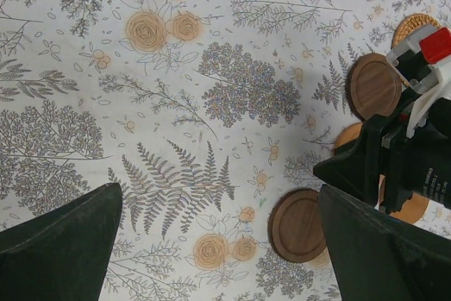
Query: What is the Euclidean distance from the gripper fingertips to the orange-brown coaster near (413, 210) (cm)?
Result: Approximately 42.3 cm.
Query: how far left or right do the fingers have to go to be in line with the wood coaster near (296, 235)
In cm, please.
Result: 8.7 cm right.
Query: How far ahead, along the approach direction, is the wood coaster near (296, 235) from the gripper fingers (cm)?
Result: Approximately 10.0 cm.
